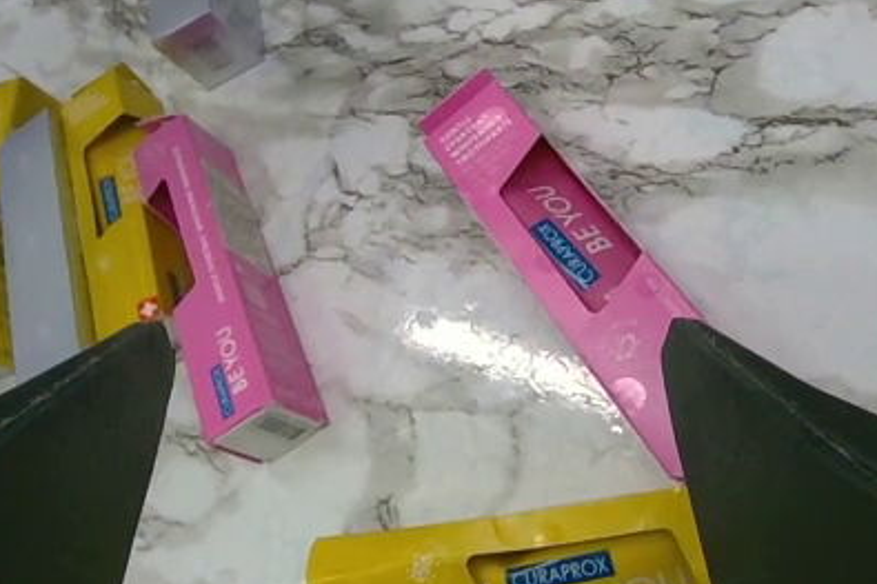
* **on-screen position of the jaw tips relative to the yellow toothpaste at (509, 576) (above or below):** above
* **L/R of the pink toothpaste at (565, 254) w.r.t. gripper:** right
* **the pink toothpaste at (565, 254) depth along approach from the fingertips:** 9.8 cm
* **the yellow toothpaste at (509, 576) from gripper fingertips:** 13.5 cm
